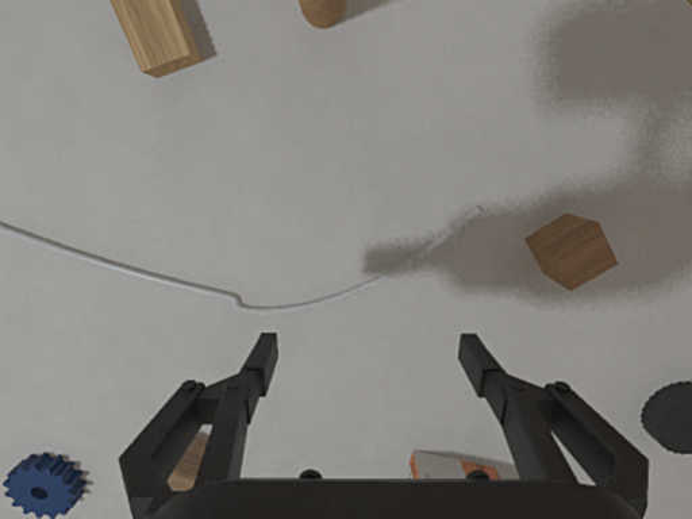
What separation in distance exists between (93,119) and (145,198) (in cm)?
5.1

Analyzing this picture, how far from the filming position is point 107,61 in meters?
0.201

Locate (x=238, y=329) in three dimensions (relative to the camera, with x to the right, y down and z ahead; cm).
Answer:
(-7.5, 4.9, 25.1)

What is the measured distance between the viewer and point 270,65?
0.663 ft

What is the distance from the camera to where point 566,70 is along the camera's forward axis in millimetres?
204

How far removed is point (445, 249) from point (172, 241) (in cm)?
17.8

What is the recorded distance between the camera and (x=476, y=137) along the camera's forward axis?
8.44 inches

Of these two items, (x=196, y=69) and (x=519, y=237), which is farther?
(x=519, y=237)

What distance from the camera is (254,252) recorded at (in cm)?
23.4

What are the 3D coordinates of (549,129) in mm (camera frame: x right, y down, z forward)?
(122, -78, 214)

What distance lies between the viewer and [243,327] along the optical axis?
0.251 meters

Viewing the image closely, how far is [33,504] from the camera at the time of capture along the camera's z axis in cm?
28.0

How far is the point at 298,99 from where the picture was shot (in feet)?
0.680

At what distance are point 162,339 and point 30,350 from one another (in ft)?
0.313

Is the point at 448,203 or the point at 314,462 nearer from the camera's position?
the point at 448,203

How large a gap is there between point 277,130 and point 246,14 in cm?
6.1

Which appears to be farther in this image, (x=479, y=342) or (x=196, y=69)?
(x=196, y=69)
